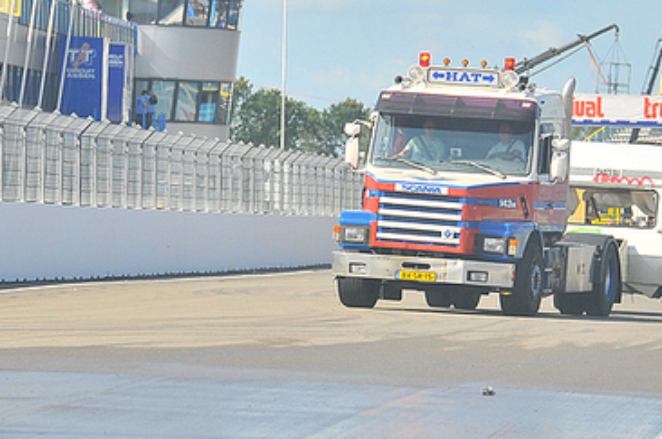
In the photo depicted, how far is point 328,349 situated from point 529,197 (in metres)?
6.19

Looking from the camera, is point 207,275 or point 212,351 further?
point 207,275

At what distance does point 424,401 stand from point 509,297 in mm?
9989

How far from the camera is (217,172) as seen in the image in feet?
118

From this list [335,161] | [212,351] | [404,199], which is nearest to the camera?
[212,351]

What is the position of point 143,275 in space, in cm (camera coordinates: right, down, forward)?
(-403, 120, 3141)

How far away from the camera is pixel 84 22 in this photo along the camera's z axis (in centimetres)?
6770

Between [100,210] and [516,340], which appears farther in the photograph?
[100,210]

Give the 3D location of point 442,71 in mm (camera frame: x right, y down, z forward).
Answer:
(1622, -2163, 21009)

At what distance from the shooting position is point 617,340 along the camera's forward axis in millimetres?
17742

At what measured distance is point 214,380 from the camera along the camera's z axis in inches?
468

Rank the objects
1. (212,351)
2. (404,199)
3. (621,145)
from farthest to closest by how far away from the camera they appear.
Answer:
(621,145), (404,199), (212,351)

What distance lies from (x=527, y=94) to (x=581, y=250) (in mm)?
2934

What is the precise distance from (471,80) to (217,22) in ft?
178

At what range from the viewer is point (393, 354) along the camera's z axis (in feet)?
48.5

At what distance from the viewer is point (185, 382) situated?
11699 millimetres

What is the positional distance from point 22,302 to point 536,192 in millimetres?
7769

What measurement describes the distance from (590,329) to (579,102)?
131ft

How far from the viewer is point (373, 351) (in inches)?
595

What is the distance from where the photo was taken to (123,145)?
102 ft

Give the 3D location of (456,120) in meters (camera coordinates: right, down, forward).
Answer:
(1.77, -1.40, 20.33)

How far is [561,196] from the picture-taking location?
70.8 ft

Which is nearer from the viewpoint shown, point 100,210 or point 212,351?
point 212,351
